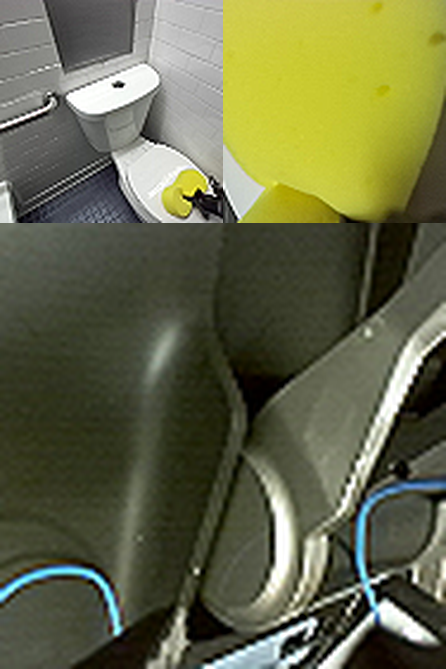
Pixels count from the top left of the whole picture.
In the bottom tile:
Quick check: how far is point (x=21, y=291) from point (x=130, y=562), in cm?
Roughly 16.0 centimetres in a straight line.

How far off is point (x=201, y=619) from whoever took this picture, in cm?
29.2 centimetres from the camera.

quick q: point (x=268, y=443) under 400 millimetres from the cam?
yes

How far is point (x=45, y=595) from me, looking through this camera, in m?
The camera is 0.238 metres from point (x=45, y=595).

